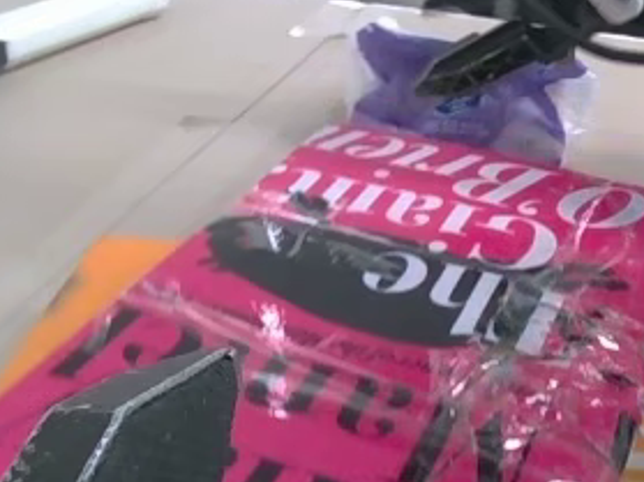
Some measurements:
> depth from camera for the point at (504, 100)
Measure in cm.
48.3
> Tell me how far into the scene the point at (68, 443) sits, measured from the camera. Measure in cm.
7.3
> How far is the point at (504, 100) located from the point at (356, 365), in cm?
26.4
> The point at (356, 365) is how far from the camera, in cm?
25.8
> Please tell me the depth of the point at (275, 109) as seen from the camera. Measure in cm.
57.0
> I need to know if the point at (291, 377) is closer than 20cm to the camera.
No
